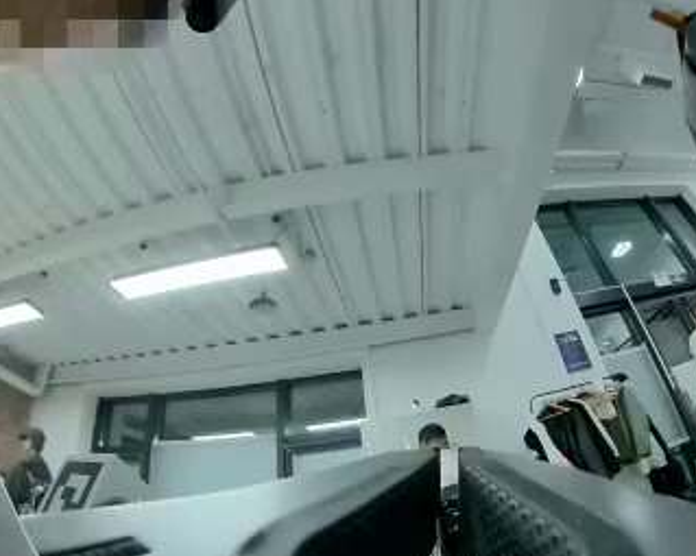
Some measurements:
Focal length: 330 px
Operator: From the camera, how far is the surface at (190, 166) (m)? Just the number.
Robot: 1.8
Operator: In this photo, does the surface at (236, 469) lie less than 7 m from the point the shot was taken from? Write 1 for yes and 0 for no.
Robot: 1
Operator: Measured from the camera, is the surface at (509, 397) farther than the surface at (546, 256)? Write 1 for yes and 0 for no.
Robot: 0
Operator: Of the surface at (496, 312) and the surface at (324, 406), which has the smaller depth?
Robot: surface at (496, 312)
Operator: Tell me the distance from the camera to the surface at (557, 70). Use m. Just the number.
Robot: 1.1
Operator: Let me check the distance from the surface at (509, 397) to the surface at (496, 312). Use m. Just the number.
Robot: 0.8
